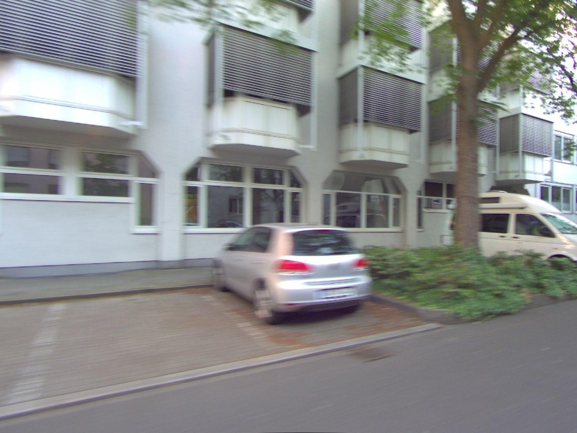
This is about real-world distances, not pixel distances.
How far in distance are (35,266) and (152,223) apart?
2751mm

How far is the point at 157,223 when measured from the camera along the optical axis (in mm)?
9992

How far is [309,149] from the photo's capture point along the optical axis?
12.1 m

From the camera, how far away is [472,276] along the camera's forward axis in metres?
6.12

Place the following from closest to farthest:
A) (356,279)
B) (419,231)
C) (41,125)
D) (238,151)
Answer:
(356,279) < (41,125) < (238,151) < (419,231)

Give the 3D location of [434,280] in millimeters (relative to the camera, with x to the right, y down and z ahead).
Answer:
(2604, 1088, 6192)

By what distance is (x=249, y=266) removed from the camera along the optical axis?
19.0ft

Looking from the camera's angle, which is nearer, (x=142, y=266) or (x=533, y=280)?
(x=533, y=280)

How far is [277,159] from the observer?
37.7 feet

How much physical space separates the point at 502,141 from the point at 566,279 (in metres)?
11.0

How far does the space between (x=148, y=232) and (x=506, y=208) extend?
34.1 ft

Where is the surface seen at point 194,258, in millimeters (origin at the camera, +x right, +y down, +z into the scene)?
(-2743, 1180, 10546)

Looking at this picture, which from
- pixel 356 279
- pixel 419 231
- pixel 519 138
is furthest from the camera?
pixel 519 138

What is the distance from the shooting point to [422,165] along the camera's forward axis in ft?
48.2

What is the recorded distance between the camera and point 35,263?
8.78m

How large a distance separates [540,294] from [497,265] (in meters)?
0.95

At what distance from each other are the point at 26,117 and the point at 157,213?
138 inches

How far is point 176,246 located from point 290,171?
5.53 m

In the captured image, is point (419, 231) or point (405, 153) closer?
point (405, 153)

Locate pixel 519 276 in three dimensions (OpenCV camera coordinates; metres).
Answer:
(4.44, 1.12, 6.63)

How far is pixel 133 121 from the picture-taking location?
8409mm

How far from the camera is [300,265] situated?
512cm

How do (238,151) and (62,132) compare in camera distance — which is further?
(238,151)
